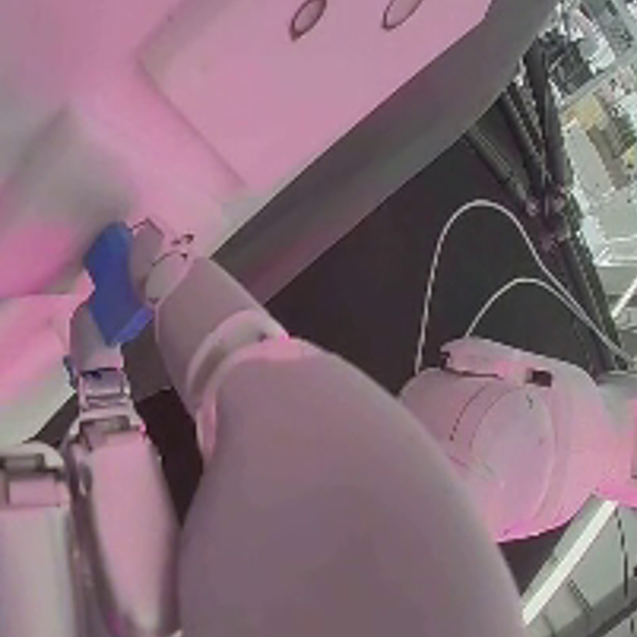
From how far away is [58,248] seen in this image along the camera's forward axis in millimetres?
112

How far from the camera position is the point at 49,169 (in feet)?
0.29

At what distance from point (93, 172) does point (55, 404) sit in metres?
0.22

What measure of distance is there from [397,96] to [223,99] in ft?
0.57

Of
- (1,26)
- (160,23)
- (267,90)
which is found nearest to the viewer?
(1,26)

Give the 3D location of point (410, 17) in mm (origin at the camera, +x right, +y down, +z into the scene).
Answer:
(40, -95, 159)

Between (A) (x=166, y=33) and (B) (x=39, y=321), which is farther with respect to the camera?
(B) (x=39, y=321)

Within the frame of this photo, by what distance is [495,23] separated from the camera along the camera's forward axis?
0.27 m

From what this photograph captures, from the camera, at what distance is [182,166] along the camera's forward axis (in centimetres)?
14.2

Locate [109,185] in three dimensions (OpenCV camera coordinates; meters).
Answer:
(-0.057, -0.032, 0.111)

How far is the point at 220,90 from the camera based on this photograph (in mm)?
114

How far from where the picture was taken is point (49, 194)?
92 mm

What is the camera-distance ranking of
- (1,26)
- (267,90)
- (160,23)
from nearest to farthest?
1. (1,26)
2. (160,23)
3. (267,90)

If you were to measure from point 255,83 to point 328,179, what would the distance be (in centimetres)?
19.2

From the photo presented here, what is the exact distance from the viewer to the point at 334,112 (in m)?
0.19

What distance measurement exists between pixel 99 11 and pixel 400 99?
23.6 centimetres

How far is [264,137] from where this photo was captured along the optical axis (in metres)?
0.16

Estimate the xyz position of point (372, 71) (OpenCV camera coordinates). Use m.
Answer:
(0.027, -0.087, 0.183)

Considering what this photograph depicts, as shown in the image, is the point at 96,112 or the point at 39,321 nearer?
the point at 96,112

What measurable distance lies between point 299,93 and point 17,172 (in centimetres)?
9.9

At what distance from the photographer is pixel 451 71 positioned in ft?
1.00

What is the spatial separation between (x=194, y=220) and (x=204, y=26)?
3.63 inches
